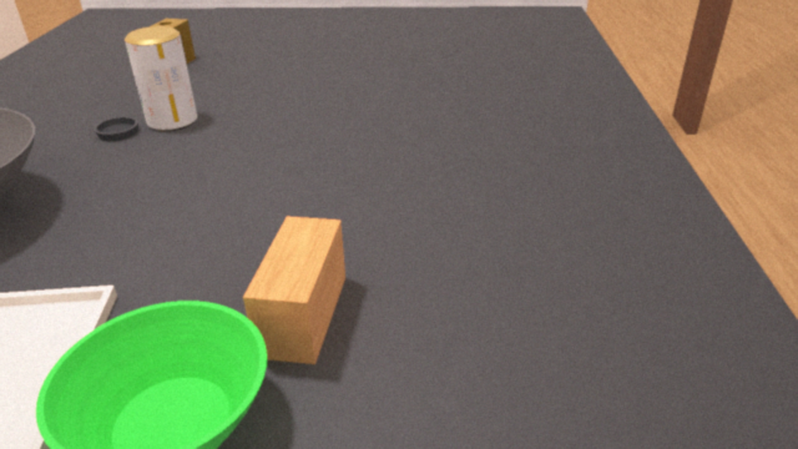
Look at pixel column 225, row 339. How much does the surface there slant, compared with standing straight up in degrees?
30 degrees
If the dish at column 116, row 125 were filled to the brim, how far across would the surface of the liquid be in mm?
48 mm
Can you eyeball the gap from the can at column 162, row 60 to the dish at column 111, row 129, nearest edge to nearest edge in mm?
10 mm
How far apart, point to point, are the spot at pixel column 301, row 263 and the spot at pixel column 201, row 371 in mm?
108 mm
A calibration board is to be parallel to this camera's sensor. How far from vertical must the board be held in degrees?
34 degrees
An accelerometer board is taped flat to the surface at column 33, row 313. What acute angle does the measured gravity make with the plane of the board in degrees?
90 degrees
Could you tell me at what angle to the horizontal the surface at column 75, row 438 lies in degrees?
59 degrees
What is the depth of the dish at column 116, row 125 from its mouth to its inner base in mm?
9 mm
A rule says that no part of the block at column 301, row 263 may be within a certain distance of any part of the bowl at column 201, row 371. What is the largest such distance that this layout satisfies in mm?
5 mm
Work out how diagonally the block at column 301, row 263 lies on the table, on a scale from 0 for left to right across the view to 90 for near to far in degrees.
81 degrees
